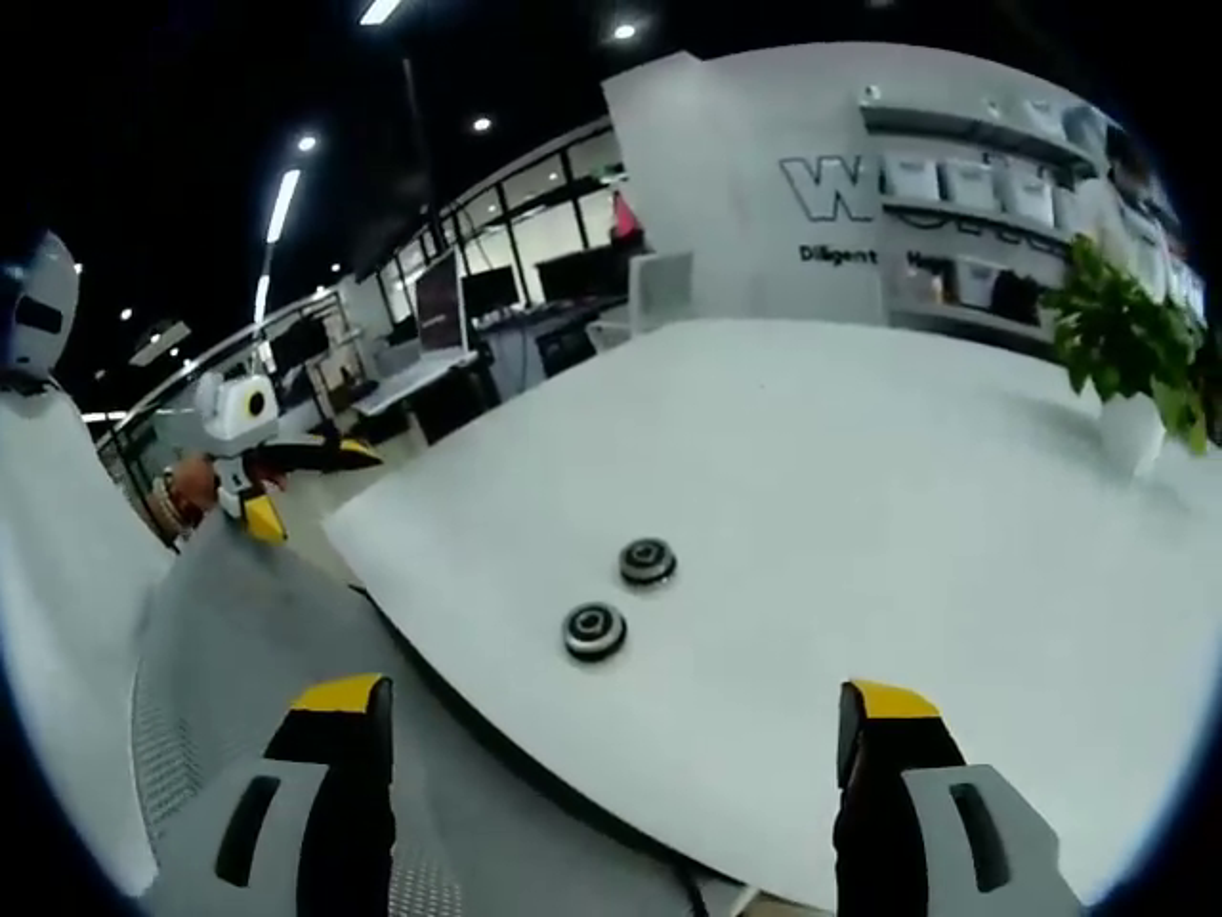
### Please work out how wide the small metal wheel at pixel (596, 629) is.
4.2 cm

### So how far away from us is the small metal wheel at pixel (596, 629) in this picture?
25.2 cm

